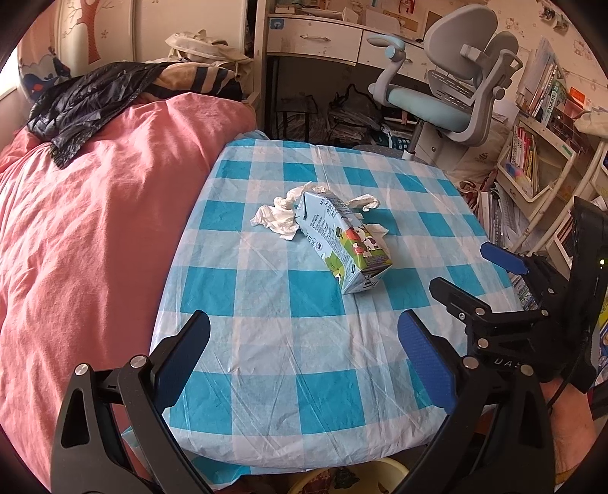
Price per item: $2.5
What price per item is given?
$2.5 per item
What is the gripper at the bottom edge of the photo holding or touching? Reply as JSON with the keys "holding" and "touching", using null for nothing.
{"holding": null, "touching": null}
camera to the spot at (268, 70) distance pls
92.8cm
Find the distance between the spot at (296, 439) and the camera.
14.3cm
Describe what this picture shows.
A robot camera's view of a cluttered bedroom, with a small table under a checked cover holding a drink box and crumpled white tissue, beside a bed with pink bedding, a desk, a swivel chair and bookshelves.
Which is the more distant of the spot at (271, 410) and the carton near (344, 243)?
the carton near (344, 243)
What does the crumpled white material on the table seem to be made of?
It seems to be made of thin tissue paper.
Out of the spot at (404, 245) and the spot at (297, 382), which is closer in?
the spot at (297, 382)
